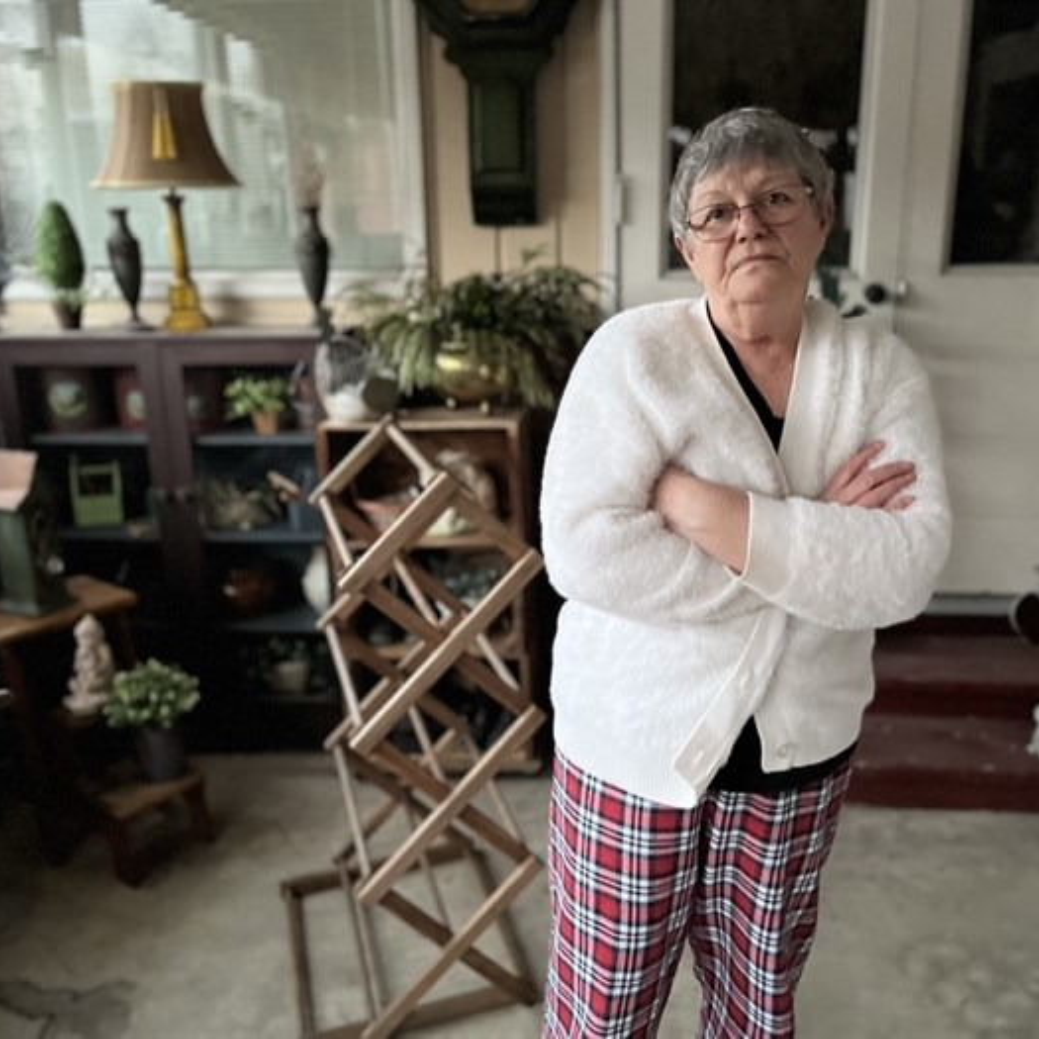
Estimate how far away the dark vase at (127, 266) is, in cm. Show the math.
Opposite edges: (115, 207), (139, 326)
Actual span ≈ 31.4 cm
Span in the image = √((139 − 115)² + (326 − 207)²) = 121 px
Focal length ≈ 1070 px
Distance = focal length × actual span / span in the image = 1070 × 31.4 / 121 = 277.7 cm
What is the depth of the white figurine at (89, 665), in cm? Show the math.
Opposite edges: (93, 615), (79, 716)
Actual span ≈ 23.9 cm
Span in the image = √((93 − 79)² + (716 − 615)²) = 102 px
Distance = focal length × actual span / span in the image = 1070 × 23.9 / 102 = 250.7 cm
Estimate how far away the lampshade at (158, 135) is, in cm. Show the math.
Opposite edges: (93, 184), (240, 184)
Actual span ≈ 35.0 cm
Span in the image = 240 − 93 = 147 px
Distance = focal length × actual span / span in the image = 1070 × 35.0 / 147 = 254.8 cm
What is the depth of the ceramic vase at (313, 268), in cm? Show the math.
Opposite edges: (312, 204), (324, 331)
Actual span ≈ 32.7 cm
Span in the image = √((324 − 312)² + (331 − 204)²) = 128 px
Distance = focal length × actual span / span in the image = 1070 × 32.7 / 128 = 273.4 cm
